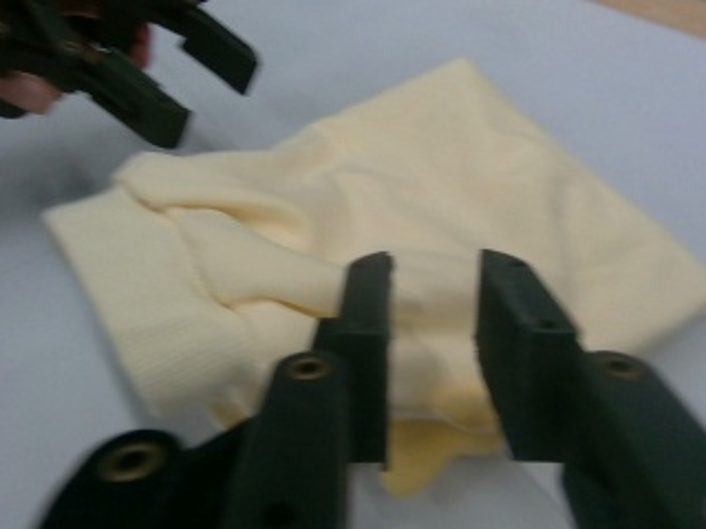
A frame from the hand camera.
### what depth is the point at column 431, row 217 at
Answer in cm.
21.0 cm.

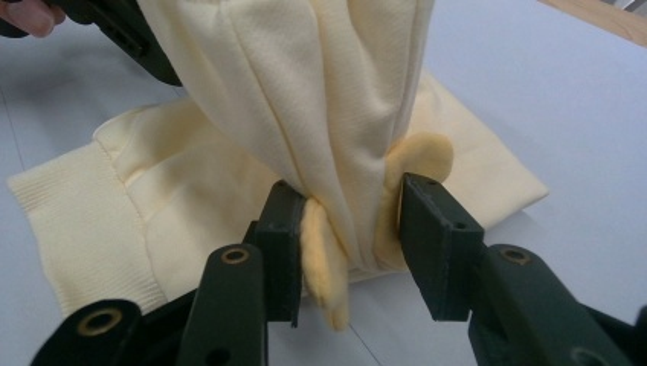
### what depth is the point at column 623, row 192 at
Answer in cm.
17.3 cm.

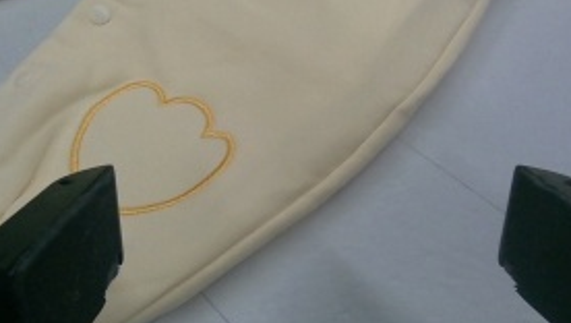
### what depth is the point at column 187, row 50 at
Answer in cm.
19.0 cm.

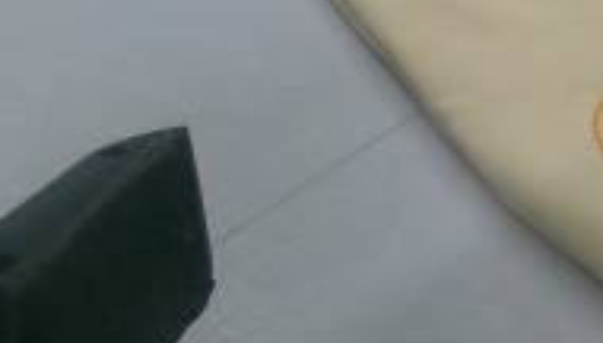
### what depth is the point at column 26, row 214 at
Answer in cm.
8.0 cm.

